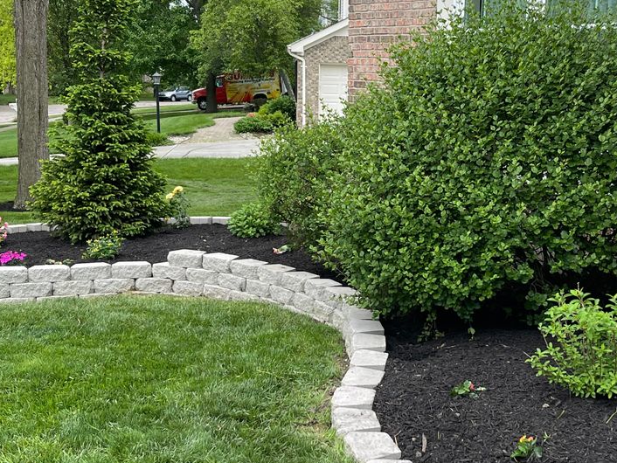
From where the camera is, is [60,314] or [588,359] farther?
[60,314]

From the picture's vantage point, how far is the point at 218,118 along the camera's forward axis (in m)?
32.6

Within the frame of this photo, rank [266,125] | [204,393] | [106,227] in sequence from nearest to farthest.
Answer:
[204,393], [106,227], [266,125]

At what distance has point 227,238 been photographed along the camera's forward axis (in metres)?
8.03

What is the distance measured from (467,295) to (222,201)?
8050 mm

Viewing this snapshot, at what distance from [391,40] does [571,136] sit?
11.7 ft

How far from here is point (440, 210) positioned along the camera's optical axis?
4545mm

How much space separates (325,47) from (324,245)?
59.4 feet

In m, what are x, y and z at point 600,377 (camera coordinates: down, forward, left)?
(0.65, 3.65, -1.30)

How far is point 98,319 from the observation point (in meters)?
6.10

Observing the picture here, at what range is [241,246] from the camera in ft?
25.0

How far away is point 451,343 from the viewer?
4.77 m

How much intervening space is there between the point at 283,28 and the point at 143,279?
22700 millimetres

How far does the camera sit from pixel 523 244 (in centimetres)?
450

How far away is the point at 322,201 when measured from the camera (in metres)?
5.63

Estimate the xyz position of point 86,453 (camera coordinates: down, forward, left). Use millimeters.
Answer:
(960, 3684, 956)

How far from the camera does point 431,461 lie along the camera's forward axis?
3433 mm

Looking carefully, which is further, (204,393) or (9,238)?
(9,238)

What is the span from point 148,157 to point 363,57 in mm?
2303

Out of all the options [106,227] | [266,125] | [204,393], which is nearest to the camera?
[204,393]

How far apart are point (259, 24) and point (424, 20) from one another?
2245cm

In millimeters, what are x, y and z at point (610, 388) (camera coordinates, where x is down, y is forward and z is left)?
(681, 3571, -1310)

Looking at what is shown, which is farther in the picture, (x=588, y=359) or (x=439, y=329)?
(x=439, y=329)
